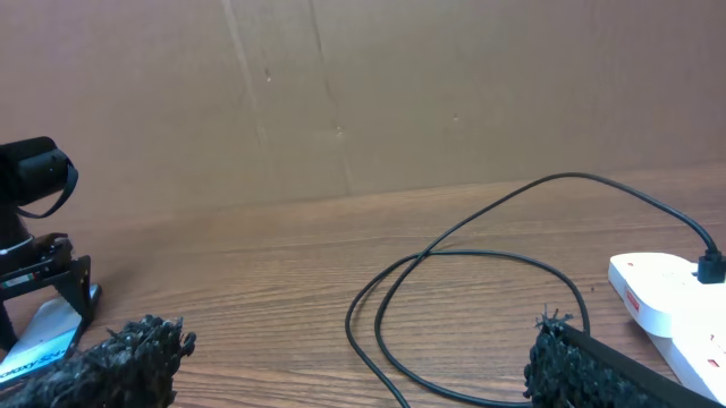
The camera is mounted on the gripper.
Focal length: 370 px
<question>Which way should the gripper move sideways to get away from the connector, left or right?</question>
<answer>left</answer>
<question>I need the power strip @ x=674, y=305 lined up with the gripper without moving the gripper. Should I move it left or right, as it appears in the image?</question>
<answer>left</answer>
